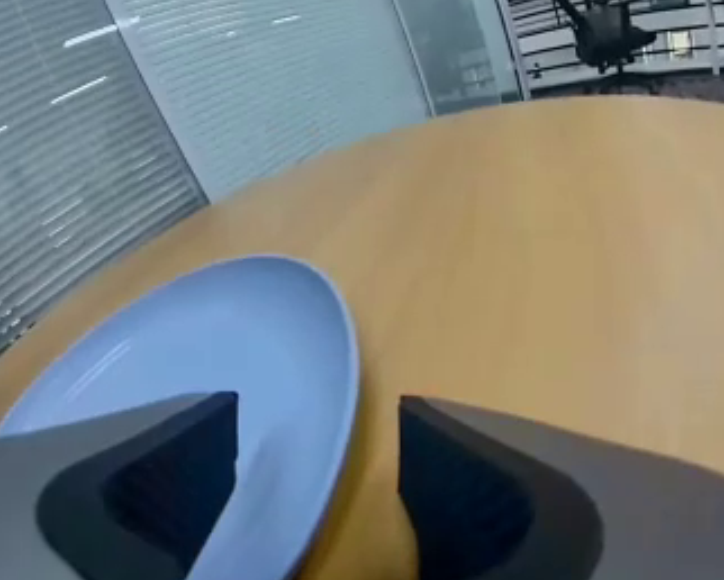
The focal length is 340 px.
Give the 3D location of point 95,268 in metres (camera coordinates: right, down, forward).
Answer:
(-0.503, -0.026, 0.532)

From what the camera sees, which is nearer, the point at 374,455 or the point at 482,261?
the point at 374,455

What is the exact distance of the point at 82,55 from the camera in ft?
1.354

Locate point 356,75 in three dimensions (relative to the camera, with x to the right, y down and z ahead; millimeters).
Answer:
(-5, -707, 990)

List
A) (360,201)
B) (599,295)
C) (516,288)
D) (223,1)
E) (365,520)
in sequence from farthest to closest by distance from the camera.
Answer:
(223,1), (360,201), (516,288), (599,295), (365,520)

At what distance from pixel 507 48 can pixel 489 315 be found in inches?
134.83

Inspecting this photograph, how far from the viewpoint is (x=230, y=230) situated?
0.399 m

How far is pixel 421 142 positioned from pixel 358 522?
1.278 feet

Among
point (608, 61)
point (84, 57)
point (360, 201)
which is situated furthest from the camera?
point (608, 61)

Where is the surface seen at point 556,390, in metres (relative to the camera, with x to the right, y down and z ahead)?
(0.069, 0.037, 0.115)

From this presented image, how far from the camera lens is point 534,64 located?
268.0cm

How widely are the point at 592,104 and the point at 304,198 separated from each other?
343mm

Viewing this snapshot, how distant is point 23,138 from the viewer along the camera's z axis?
381mm

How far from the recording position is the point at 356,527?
100 mm

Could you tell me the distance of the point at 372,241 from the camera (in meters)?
0.240

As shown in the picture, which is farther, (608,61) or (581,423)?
(608,61)

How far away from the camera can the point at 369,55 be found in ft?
3.379

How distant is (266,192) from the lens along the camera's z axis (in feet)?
1.583

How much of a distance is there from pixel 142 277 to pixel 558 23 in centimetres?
360.1

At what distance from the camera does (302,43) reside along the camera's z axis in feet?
2.633

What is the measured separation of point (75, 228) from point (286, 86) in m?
0.629

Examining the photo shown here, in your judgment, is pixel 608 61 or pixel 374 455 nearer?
pixel 374 455

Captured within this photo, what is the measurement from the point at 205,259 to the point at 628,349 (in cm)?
35.9
